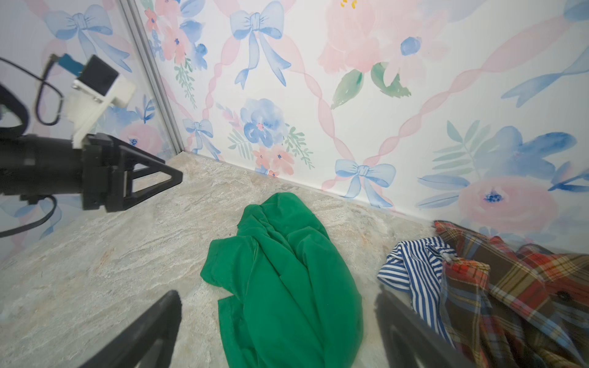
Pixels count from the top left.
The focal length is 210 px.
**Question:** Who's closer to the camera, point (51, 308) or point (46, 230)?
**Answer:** The closer one is point (51, 308).

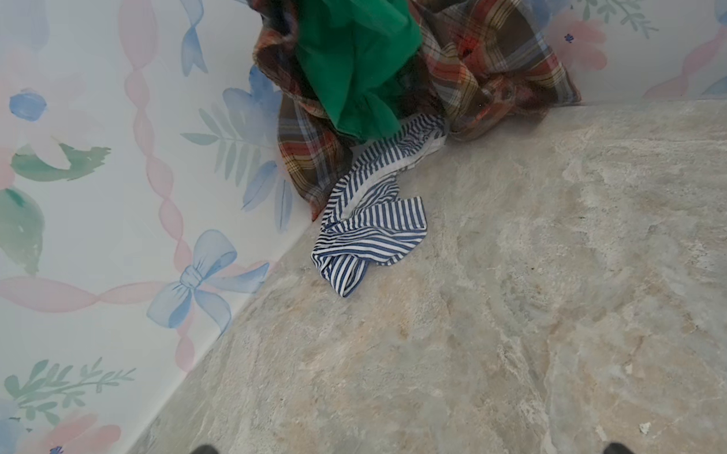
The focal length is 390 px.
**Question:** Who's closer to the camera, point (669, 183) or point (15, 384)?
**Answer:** The closer one is point (669, 183).

